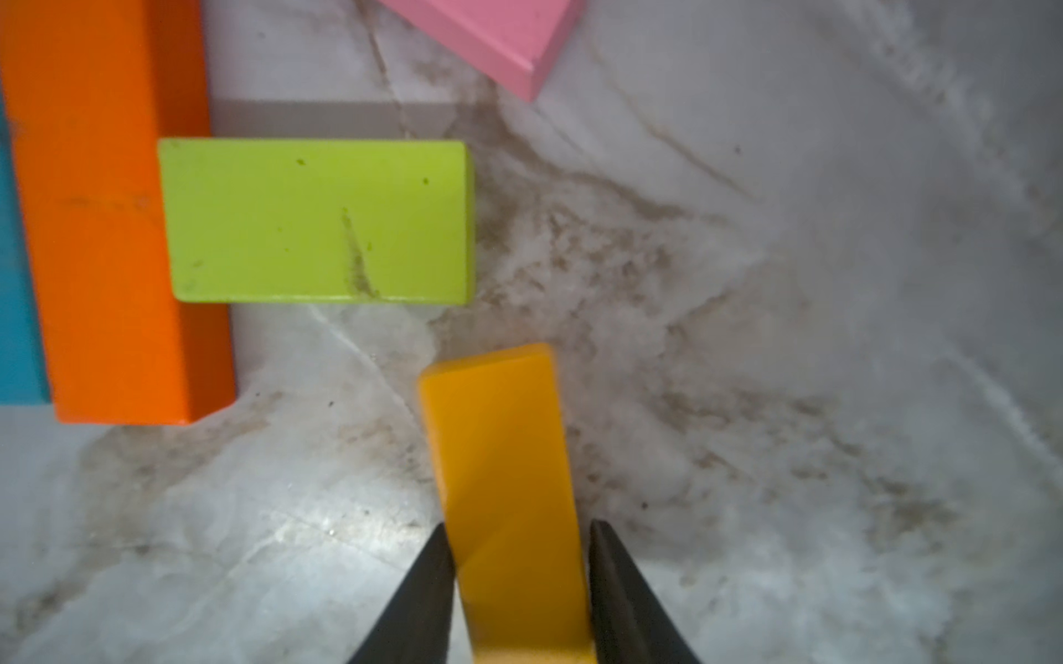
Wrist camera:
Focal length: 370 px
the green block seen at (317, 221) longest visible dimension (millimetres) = 61
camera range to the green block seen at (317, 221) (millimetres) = 75
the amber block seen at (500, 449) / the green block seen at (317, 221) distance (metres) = 0.06
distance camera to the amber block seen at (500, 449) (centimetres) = 8
